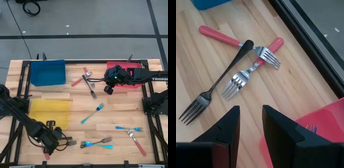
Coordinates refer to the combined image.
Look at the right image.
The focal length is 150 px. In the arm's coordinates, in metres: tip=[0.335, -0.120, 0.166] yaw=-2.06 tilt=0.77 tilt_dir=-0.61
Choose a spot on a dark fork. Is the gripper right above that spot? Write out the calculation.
Dark fork: at (202, 100)
Where the gripper would land: (233, 133)
Offset right in the image ≈ -0.058 m
Offset up in the image ≈ 0.056 m
Image right, in the arm's axes = (cos(yaw), sin(yaw)) = (cos(-2.06), sin(-2.06)) = (-0.470, -0.883)
Image up, in the arm's axes = (-sin(yaw), cos(yaw)) = (0.883, -0.470)
Move = offset right × image right + offset up × image up = -0.058 × (-0.470, -0.883) + 0.056 × (0.883, -0.470) = (0.077, 0.025) m
New position = tip + move = (0.335, -0.120) + (0.077, 0.025) = (0.412, -0.095) m
Length of the move = √(0.077² + 0.025²) = 0.081 m
Lined up (within 0.02 m)? 0.081 ≥ 0.02, so no
